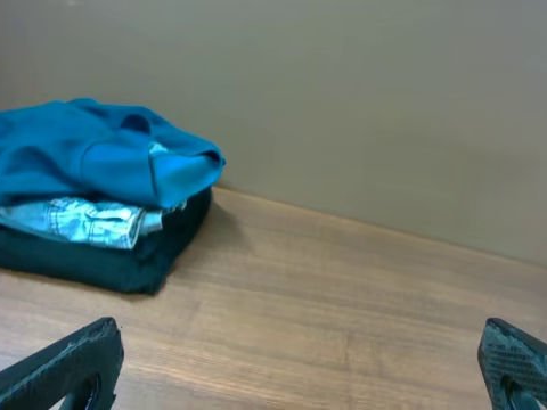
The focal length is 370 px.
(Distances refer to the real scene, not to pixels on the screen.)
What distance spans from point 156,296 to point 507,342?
370 mm

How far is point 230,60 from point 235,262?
29.6cm

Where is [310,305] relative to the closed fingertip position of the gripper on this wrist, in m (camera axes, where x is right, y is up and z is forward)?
(0.037, -0.085, 0.338)

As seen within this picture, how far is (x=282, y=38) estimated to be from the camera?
528 mm

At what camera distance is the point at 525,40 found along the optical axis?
19.17 inches

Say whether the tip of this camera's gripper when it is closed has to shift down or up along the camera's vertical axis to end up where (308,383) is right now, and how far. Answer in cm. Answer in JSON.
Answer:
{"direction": "down", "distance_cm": 13.1}

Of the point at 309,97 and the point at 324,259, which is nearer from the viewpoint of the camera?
the point at 324,259

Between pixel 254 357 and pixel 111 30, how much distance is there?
497mm

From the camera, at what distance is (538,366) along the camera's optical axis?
68 mm

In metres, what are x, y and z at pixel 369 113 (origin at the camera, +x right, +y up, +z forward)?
(0.149, 0.142, 0.561)

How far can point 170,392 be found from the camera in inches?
12.08

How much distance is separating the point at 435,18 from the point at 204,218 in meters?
0.430

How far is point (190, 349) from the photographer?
34.9 cm

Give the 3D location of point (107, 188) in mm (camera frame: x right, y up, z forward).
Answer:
(-173, 17, 402)

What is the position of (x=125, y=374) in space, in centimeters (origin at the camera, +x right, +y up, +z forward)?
(-12.1, -14.0, 31.4)

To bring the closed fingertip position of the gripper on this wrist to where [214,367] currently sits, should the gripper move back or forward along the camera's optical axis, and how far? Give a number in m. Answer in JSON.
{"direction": "forward", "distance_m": 0.241}

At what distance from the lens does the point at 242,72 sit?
558 mm

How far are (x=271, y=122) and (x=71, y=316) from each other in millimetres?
377

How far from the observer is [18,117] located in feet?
1.552

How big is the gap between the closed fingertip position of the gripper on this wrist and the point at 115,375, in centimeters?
4.8

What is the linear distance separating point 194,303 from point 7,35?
50.4 centimetres

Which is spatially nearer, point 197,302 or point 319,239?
point 197,302

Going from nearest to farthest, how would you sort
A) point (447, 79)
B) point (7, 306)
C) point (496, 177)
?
1. point (7, 306)
2. point (447, 79)
3. point (496, 177)

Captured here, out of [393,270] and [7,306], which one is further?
[393,270]

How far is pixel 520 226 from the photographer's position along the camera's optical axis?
61.9 centimetres

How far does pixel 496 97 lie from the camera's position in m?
0.527

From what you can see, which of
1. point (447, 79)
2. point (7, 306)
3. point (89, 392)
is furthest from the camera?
point (447, 79)
